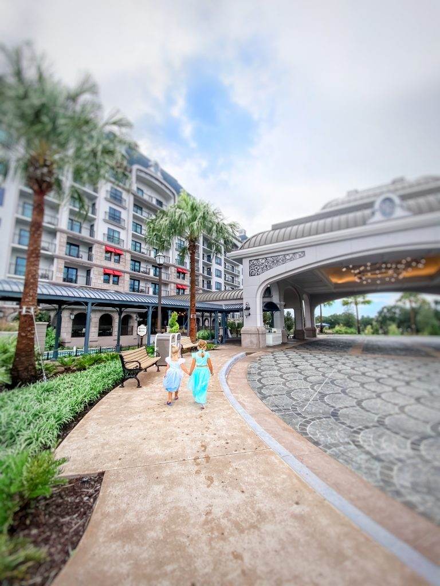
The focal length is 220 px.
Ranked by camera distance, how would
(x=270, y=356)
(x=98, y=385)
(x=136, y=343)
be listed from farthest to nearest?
1. (x=136, y=343)
2. (x=98, y=385)
3. (x=270, y=356)

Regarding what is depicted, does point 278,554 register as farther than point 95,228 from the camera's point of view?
No

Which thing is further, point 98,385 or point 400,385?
point 98,385

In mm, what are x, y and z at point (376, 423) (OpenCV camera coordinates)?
(1096, 916, 1535)

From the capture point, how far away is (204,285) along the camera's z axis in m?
35.3

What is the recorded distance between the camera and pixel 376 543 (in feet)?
5.32

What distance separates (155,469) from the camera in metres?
2.75

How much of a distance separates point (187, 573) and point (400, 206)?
3010mm

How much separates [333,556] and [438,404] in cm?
142

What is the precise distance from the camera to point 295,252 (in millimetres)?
3328

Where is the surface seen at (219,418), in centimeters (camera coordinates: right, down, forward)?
(-1, 237, 413)

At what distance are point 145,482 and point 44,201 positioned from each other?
3109 millimetres

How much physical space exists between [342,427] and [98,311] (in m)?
14.9

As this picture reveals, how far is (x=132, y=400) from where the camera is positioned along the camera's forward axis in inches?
203

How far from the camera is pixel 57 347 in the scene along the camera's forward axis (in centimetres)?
432

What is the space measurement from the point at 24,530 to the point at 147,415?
2.41 m

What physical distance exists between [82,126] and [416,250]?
2656mm

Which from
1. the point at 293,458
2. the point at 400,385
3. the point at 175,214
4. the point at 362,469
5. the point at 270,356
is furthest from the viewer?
the point at 175,214

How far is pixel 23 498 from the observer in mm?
2059

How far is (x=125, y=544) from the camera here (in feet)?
6.02

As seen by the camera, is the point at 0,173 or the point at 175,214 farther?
the point at 175,214

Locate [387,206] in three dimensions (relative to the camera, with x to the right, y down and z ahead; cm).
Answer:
(120, -62, 157)

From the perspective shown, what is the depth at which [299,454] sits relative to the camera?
2891 mm
